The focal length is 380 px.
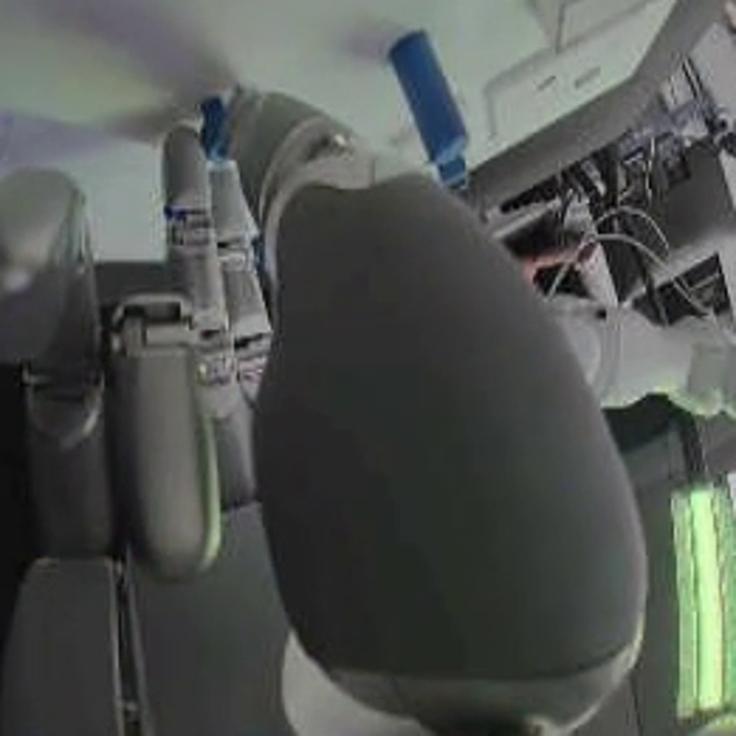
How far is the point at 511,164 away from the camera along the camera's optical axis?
0.414 meters

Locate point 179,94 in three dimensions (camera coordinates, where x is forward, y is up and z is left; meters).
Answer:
(0.090, 0.064, 0.056)

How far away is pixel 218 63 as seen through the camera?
8.7cm

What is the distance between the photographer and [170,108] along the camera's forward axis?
0.306 feet

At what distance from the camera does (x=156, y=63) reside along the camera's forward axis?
0.075 meters

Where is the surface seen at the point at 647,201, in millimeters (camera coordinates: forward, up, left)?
(1211, 454, -1110)

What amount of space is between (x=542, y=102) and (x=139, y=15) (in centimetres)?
27.6

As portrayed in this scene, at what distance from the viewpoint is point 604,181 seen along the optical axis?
0.691 meters

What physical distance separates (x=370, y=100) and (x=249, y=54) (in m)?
0.071

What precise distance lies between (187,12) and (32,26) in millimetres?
38

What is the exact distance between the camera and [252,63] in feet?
0.310

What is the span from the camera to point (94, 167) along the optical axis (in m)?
0.112

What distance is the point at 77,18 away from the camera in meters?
0.050

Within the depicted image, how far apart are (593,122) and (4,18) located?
54.3 cm

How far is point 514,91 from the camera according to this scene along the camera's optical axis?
20.0 cm

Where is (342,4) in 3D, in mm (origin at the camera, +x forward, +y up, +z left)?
(89, 85, 5)
